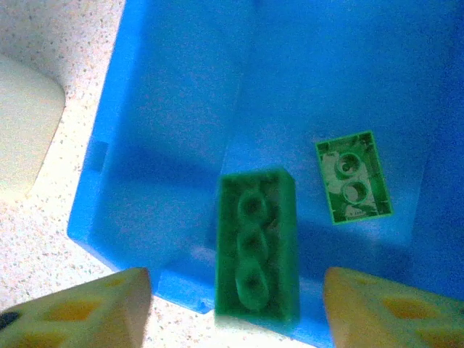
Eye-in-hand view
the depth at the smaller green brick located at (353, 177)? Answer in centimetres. Approximately 16.7 cm.
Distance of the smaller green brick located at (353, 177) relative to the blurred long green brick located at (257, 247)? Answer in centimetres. Approximately 9.6 cm.
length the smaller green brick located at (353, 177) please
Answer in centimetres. Approximately 4.9 cm.
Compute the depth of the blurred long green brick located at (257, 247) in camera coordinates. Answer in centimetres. Approximately 9.9 cm.
